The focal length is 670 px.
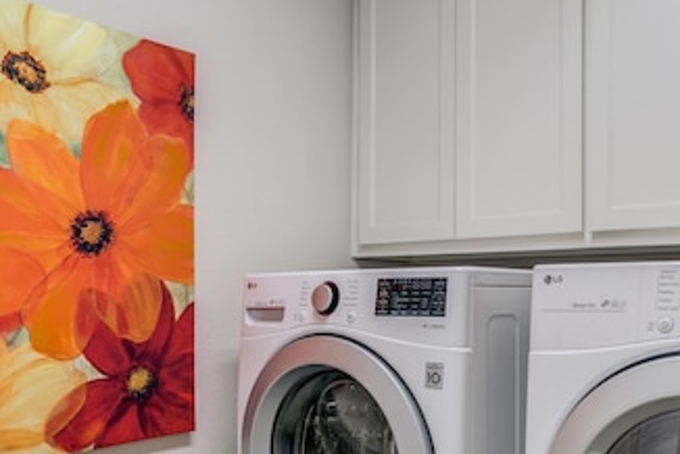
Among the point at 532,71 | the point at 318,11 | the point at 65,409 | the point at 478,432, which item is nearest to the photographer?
the point at 478,432

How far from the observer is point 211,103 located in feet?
6.08

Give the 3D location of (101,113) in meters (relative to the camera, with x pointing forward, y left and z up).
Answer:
(1.60, 0.52, 0.24)

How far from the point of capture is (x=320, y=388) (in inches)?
61.5

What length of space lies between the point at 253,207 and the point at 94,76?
0.52m

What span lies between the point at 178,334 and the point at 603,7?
1304 mm

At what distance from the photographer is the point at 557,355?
1132 millimetres

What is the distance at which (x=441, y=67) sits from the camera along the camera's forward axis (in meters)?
1.96

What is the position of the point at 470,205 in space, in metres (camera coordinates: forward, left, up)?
(1.86, -0.37, 0.06)

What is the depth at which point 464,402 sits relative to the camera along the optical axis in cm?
121

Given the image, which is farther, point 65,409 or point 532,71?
point 532,71

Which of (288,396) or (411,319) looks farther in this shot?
(288,396)

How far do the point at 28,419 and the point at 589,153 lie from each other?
1394mm

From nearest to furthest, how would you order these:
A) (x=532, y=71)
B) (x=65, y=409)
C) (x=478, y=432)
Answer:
(x=478, y=432) < (x=65, y=409) < (x=532, y=71)

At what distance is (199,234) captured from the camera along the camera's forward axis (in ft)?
5.88

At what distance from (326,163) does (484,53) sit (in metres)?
0.58

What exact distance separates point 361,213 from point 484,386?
99 centimetres

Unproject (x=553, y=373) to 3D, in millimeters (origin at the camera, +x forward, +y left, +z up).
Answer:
(1130, -376, -258)

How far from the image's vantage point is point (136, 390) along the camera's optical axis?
1.60m

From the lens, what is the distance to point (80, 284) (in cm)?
154

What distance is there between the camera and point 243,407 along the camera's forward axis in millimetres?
1597

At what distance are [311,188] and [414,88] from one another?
42 centimetres

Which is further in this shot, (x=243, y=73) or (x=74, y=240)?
(x=243, y=73)
